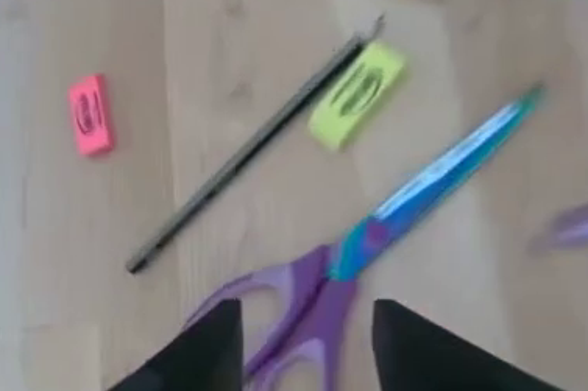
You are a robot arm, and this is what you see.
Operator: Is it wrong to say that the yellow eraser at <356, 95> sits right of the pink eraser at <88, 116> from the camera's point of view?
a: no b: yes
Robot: a
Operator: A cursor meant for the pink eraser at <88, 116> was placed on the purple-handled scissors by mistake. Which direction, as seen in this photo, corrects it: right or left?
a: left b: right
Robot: a
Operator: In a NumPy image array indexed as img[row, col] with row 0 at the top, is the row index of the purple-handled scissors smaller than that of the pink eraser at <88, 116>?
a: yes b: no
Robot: b
